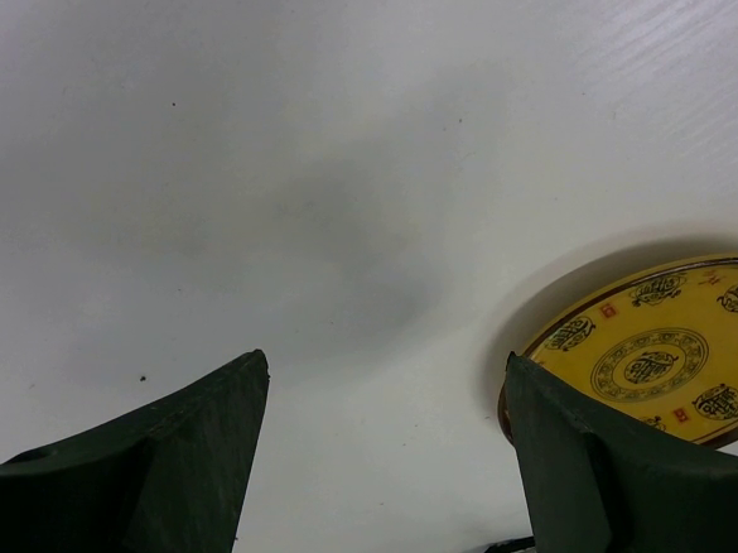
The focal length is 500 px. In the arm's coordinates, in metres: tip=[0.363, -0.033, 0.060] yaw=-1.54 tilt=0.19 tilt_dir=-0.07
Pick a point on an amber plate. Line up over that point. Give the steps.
Amber plate: at (688, 346)
Spot straight below the gripper: (387, 265)
Offset right in the picture ≈ 0.137 m
Offset up in the picture ≈ -0.049 m
Picture right, in the arm's axes = (cos(yaw), sin(yaw)) = (cos(-1.54), sin(-1.54)) = (0.031, -1.000)
Picture up, in the arm's axes = (-sin(yaw), cos(yaw)) = (1.000, 0.031)
Move = offset right * picture right + offset up * picture up = 0.137 * (0.031, -1.000) + (-0.049) * (1.000, 0.031) = (-0.045, -0.139) m
Target = tip + move = (0.363, -0.033) + (-0.045, -0.139) = (0.318, -0.172) m
Distance to move = sqrt((-0.045)^2 + (-0.139)^2) = 0.146 m
Lined up to begin with (within 0.02 m)? 0.146 >= 0.02, so no
